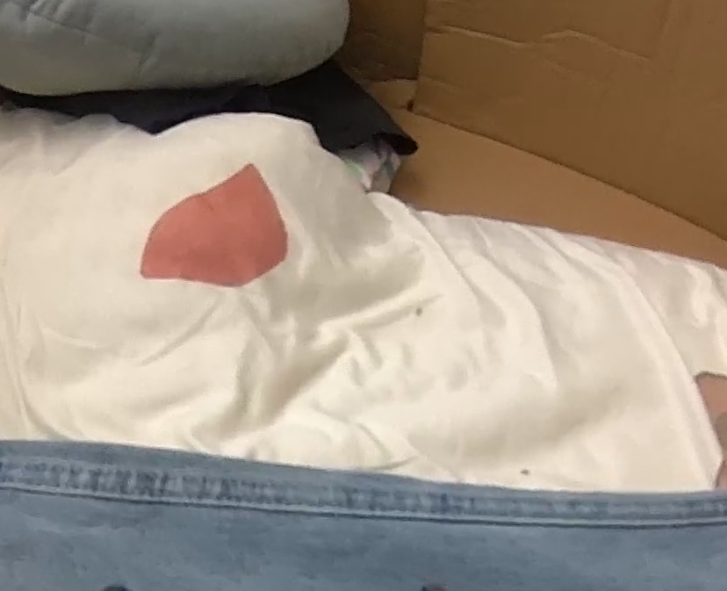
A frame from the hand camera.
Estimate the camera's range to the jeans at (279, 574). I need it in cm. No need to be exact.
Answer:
21 cm
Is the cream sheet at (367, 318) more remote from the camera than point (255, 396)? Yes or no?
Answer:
yes
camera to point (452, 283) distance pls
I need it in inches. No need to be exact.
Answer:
13 in
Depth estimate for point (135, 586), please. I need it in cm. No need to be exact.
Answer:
20 cm
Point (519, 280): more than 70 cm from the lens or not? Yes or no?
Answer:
no
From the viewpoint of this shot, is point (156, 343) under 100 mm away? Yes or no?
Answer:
no
